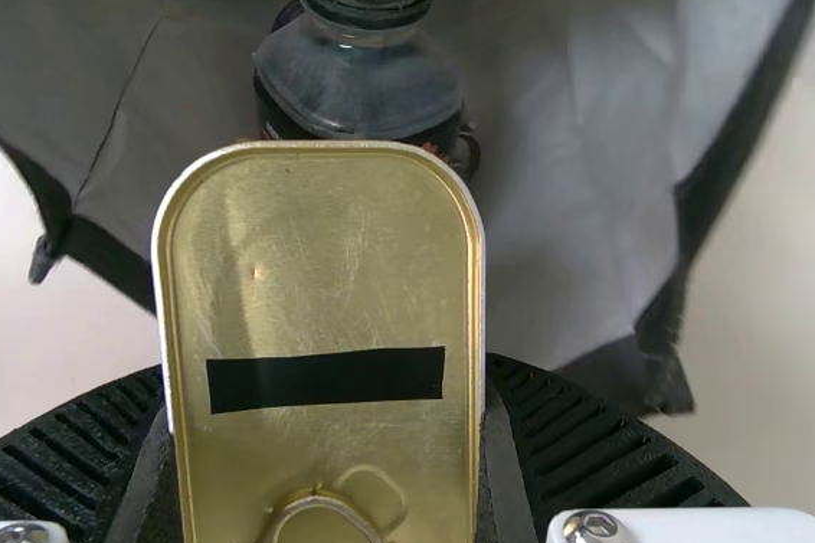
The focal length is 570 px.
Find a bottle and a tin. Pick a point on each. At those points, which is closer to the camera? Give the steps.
Bottle: at (353, 71), depth ≈ 18.0 cm
Tin: at (317, 265), depth ≈ 9.6 cm
Compare the depths: 9.6 < 18.0
Closer: tin
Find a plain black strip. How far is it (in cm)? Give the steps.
Pixel: (385, 373)
Edges: (209, 386), (442, 372)
Size in the image = √((442 − 209)² + (386 − 372)²) = 233 px
Physical size ≈ 4.0 cm
Depth = focal length × physical size ÷ size in the image = 570 × 4.0 ÷ 233 = 9.8 cm
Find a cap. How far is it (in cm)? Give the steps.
Pixel: (369, 7)
Edges: (307, 7), (428, 7)
Size in the image = 428 − 307 = 121 px
Physical size ≈ 3.7 cm
Depth = focal length × physical size ÷ size in the image = 570 × 3.7 ÷ 121 = 17.4 cm
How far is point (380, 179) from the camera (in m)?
0.096
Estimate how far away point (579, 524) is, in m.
0.065
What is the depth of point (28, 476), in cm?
7.9
